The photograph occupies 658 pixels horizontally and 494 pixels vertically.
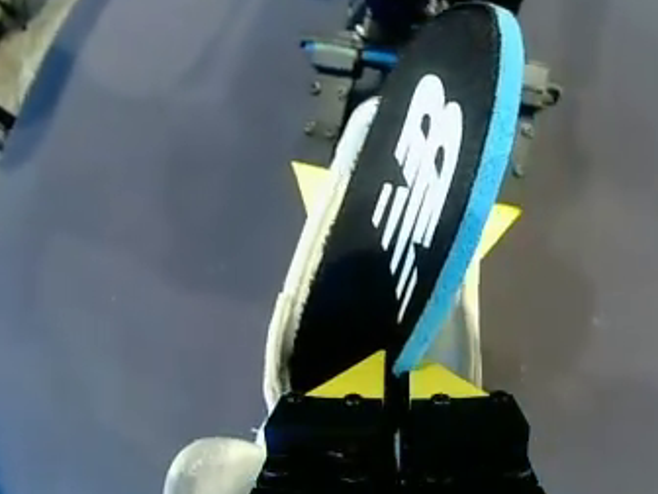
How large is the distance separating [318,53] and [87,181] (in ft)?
0.73

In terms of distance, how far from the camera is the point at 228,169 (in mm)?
272

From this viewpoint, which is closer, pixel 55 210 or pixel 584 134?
pixel 584 134

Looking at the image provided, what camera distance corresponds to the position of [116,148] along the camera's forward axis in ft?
0.96

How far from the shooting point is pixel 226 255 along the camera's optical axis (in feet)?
0.86

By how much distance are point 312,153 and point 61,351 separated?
10.25 inches

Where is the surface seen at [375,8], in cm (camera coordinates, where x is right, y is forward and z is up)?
(1.8, 16.6, 10.8)

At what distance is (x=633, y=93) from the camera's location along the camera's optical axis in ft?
0.76

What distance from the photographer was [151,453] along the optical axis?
0.25 metres

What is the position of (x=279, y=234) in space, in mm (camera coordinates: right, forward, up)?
(-32, 259, 8)

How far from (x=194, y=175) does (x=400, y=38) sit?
0.547 feet

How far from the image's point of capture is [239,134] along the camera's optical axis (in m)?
0.28

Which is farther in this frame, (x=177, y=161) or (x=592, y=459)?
(x=177, y=161)

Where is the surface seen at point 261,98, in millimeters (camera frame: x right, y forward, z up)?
(-50, 277, 102)

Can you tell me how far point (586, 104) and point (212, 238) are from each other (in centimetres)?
27.5

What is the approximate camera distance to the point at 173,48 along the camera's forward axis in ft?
0.98

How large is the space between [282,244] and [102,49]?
0.872 ft

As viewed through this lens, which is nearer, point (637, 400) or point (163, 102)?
point (637, 400)

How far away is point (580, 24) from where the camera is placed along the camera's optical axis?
0.25 m

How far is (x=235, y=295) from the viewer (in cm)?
25.8
